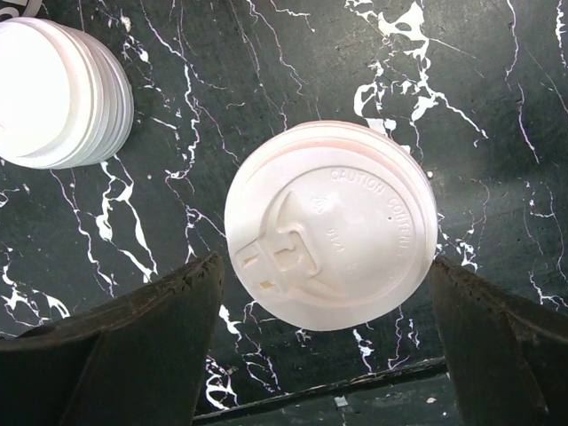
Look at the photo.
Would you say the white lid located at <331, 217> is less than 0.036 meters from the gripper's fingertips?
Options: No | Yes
Yes
